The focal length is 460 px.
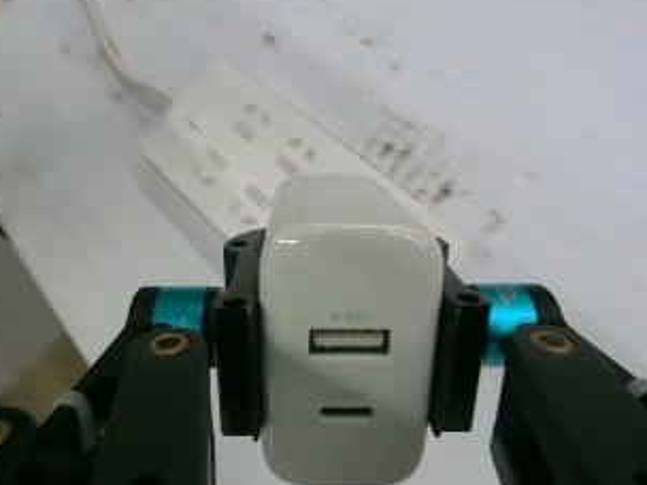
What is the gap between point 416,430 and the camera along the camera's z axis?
0.09 m

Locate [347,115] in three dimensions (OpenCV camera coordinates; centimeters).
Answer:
(1.5, -8.4, 30.9)

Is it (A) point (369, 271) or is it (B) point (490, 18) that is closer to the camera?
(A) point (369, 271)

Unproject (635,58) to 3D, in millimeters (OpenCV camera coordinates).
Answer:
(173, -103, 273)

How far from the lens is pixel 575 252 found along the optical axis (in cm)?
25.0

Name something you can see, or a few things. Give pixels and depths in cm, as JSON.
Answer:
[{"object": "white USB charger", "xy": [352, 354], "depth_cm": 8.0}]

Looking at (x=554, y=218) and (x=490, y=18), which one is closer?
(x=554, y=218)

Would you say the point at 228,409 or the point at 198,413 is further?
the point at 228,409

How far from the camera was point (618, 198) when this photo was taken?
0.25 metres

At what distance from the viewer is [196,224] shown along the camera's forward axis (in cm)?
31.4

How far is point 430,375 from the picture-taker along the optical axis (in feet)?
0.28

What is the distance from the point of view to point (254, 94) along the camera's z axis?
0.30 metres

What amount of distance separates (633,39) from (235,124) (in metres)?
0.24

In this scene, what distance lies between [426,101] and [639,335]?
0.560ft

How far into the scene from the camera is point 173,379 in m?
0.06

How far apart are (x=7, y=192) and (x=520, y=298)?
16.52 inches

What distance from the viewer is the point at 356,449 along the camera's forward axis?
85 millimetres

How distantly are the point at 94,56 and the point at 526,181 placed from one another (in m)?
0.36
